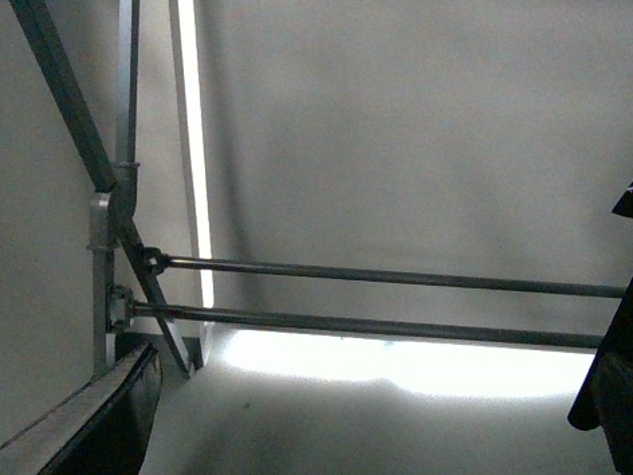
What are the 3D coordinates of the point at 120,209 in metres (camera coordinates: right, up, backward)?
(-0.342, 0.047, -0.938)

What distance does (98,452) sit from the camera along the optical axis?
0.076 m

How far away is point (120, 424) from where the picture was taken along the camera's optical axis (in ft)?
0.266

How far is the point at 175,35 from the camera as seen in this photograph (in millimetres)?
1135

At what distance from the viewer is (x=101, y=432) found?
0.076 metres

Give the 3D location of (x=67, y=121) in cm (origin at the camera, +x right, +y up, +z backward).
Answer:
(-35.2, 16.4, -76.8)

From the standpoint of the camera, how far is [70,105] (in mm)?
751

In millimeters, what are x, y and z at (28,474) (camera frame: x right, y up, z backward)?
(-36, -29, -64)

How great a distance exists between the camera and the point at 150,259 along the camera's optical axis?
3.564 feet

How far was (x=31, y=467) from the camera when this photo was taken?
2.58 inches

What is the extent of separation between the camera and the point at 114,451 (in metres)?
0.081

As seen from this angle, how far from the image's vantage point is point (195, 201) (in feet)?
4.416
